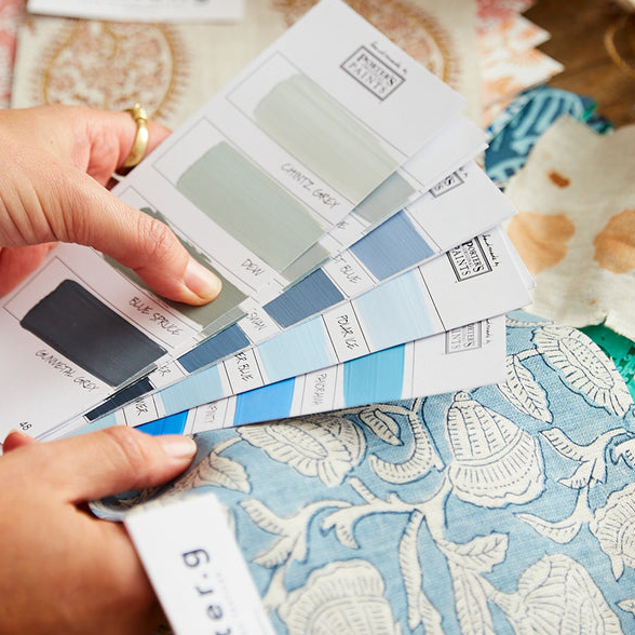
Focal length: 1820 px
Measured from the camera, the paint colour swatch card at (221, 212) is 0.656 m away.
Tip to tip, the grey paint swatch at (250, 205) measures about 0.051 m.
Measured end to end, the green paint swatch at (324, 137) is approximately 0.053 m.
